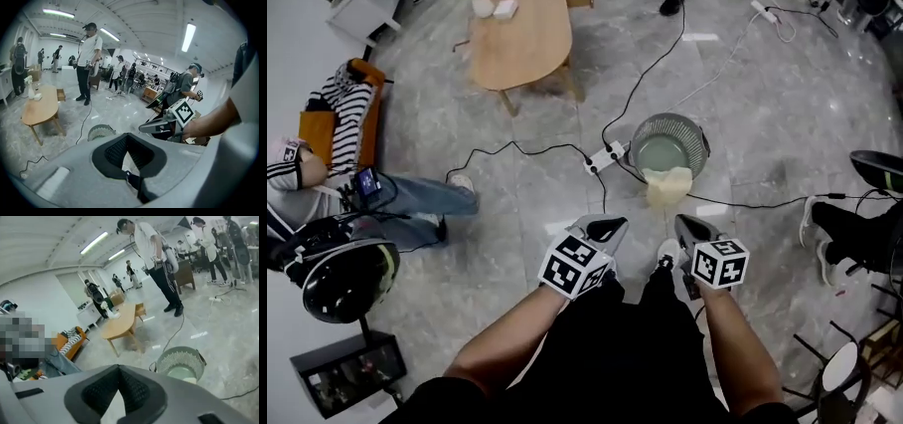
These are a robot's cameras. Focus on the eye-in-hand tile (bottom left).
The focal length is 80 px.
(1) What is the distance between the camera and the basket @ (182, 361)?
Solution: Roughly 0.68 metres
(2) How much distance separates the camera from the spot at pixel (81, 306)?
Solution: Roughly 3.06 metres
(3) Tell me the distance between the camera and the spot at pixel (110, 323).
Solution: Roughly 1.30 metres
